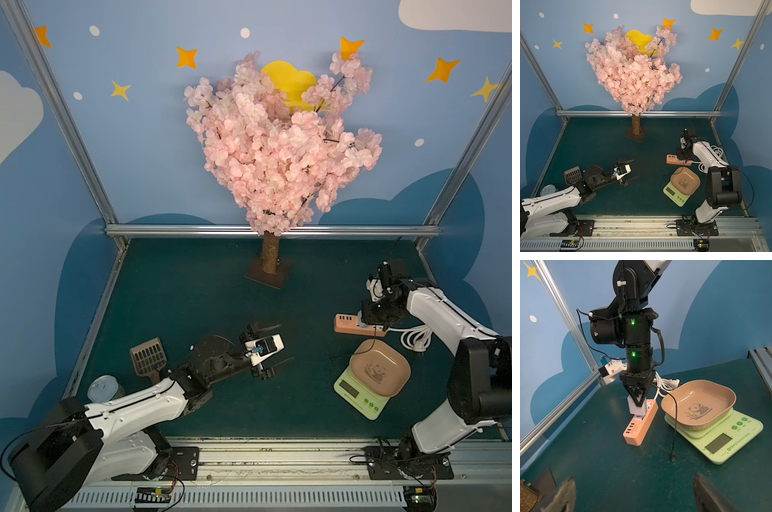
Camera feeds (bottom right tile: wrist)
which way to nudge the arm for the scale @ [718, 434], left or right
right
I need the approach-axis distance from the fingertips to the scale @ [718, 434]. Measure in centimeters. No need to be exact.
17cm
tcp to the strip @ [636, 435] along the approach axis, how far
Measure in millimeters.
219mm
